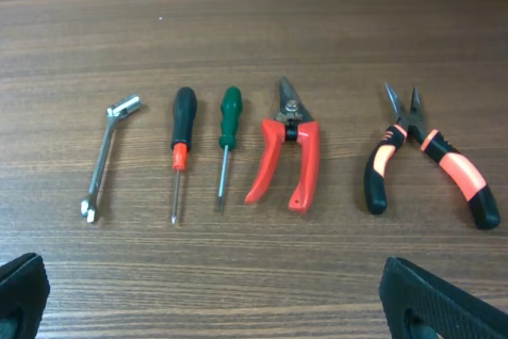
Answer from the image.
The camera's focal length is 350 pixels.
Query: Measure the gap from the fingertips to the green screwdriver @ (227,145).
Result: ~21 cm
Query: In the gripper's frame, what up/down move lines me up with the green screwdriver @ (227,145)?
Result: down 5 cm
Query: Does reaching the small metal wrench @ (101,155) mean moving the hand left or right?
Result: left
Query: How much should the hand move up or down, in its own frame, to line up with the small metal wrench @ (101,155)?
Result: down 6 cm
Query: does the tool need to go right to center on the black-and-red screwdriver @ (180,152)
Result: no
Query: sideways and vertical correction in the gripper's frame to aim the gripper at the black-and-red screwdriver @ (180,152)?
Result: left 3 cm, down 6 cm
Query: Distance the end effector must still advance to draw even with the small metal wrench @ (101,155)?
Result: ~20 cm
